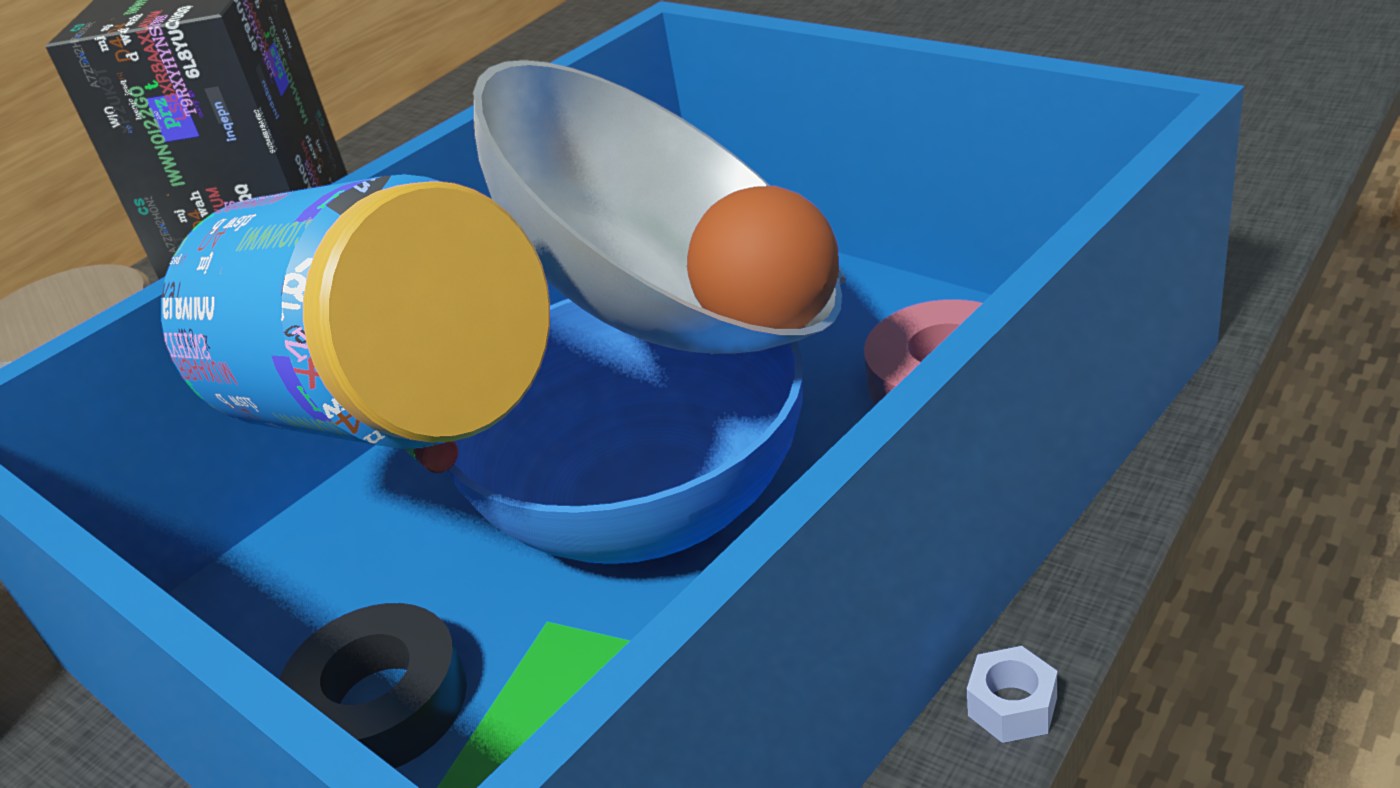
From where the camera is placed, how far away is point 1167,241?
46.1cm

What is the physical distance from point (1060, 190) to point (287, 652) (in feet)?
1.208

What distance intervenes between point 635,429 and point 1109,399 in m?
0.199

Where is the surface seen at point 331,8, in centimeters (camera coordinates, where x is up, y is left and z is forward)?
(28.0, 26.8, 91.3)

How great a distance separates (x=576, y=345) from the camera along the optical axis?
0.549 m

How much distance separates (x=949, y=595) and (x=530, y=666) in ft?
0.492

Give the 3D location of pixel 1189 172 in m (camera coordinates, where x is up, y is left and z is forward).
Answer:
(0.080, -0.178, 0.457)

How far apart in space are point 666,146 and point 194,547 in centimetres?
26.0

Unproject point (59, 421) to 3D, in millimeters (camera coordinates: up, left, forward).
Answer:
(-10, 236, 464)

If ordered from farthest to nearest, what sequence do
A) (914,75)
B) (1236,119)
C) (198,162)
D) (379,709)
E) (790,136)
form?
1. (790,136)
2. (914,75)
3. (198,162)
4. (1236,119)
5. (379,709)

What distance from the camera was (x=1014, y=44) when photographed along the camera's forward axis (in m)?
0.830

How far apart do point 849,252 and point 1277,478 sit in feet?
2.982

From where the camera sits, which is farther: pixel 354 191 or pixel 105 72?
pixel 105 72

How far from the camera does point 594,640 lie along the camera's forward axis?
45.2 centimetres

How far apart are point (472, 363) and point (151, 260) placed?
8.89 inches

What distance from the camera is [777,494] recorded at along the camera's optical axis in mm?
509

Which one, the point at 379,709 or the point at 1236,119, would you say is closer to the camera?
the point at 379,709

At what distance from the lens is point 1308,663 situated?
1159mm

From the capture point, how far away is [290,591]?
20.03 inches

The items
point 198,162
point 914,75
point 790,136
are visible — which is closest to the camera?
point 198,162

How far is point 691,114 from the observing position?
2.186 ft

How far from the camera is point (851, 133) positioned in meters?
0.600

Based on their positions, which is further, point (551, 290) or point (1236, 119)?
point (551, 290)
